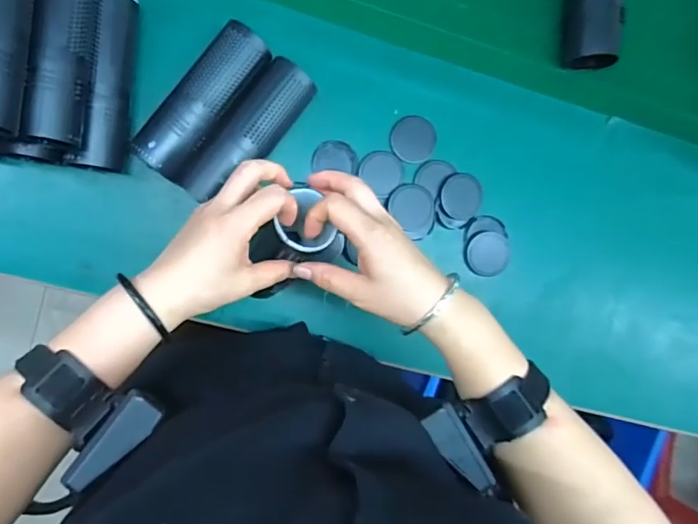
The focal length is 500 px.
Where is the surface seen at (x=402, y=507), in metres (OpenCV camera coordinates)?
(0.023, 0.105, 0.218)

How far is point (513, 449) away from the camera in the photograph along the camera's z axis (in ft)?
1.197

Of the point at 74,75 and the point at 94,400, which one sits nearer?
the point at 94,400

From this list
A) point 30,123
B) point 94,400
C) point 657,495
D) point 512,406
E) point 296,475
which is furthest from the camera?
point 657,495

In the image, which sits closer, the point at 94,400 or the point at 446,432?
the point at 94,400

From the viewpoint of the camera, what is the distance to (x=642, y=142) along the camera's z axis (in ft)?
2.124

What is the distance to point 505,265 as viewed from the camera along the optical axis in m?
0.595

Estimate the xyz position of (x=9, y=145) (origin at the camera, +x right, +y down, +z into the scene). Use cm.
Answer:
(-31.1, -10.7, 44.1)

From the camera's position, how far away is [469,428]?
1.195 ft

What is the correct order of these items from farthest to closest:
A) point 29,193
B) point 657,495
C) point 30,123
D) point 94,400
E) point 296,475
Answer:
1. point 657,495
2. point 29,193
3. point 30,123
4. point 94,400
5. point 296,475

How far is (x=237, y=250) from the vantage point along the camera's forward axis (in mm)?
350

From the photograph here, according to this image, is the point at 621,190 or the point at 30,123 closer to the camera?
the point at 30,123

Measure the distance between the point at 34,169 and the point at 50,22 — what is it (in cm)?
15.5

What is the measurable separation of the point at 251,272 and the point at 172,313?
6.3 centimetres

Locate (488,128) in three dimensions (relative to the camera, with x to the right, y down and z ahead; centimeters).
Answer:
(16.2, -15.5, 60.0)

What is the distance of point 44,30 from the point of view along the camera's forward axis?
1.301 feet

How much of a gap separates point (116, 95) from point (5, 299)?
1.010 meters

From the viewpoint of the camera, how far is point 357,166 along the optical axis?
1.829ft

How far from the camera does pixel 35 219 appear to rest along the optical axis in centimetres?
49.5

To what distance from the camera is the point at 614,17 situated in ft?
1.895

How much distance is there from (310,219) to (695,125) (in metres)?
0.592

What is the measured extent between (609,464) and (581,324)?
310 millimetres

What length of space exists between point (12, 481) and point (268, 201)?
0.235 meters
